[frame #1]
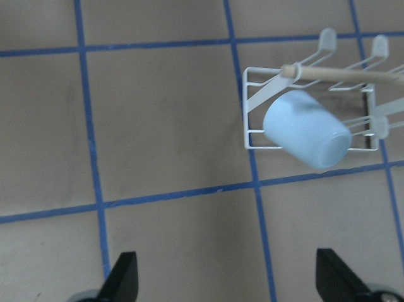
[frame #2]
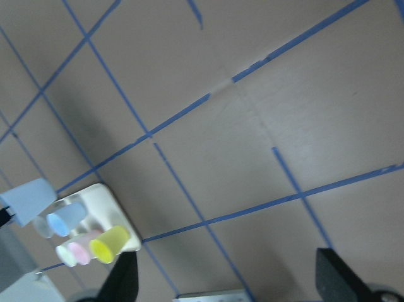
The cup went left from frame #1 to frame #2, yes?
yes

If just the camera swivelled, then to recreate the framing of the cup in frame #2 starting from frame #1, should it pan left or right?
right

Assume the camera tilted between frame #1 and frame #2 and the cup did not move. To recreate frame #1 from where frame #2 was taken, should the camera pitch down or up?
down

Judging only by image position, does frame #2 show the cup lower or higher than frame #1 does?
lower

